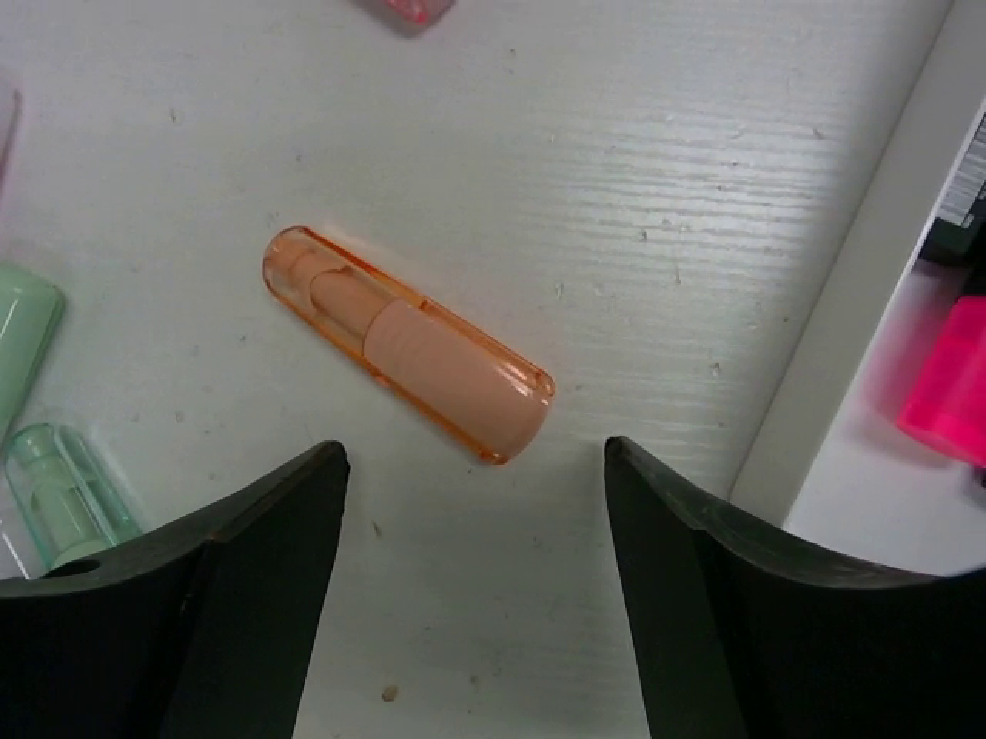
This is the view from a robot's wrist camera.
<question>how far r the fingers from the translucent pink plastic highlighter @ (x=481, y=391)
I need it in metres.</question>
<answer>0.015 m</answer>
